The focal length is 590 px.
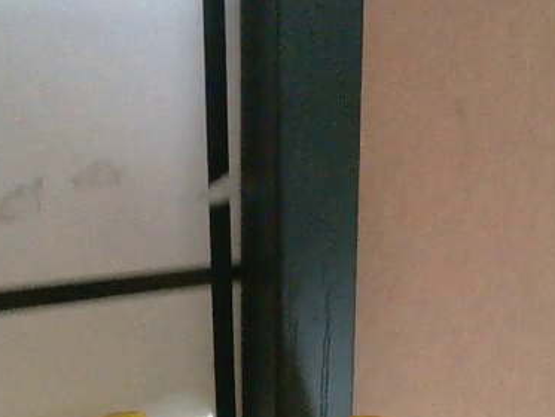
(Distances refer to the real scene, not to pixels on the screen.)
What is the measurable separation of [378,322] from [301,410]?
0.084 feet

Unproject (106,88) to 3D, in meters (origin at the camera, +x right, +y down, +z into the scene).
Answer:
(-0.027, -0.019, 0.091)

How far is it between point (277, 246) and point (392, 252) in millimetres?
30

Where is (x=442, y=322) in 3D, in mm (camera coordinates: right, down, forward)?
(35, 24, 126)

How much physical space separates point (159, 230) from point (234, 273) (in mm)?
16

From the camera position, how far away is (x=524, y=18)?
12.5 centimetres

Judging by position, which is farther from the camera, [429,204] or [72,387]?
[429,204]

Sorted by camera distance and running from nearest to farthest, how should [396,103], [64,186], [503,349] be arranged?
[64,186]
[396,103]
[503,349]

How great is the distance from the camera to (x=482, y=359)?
0.13 metres

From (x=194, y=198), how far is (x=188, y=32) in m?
0.03

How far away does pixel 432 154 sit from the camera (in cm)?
11.9

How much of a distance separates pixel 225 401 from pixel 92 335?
1.10 inches

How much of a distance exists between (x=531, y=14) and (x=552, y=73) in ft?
0.04

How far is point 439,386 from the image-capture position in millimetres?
128

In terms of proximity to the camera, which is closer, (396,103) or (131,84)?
(131,84)

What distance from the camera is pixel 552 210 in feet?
0.45

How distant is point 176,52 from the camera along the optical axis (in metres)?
0.10

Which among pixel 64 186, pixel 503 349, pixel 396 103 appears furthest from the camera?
pixel 503 349

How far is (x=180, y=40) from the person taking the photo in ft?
0.31

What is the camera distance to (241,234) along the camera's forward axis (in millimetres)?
103

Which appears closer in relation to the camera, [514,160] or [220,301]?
[220,301]

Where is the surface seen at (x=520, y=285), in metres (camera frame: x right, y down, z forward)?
(0.054, 0.017, 0.134)

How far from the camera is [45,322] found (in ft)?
0.30
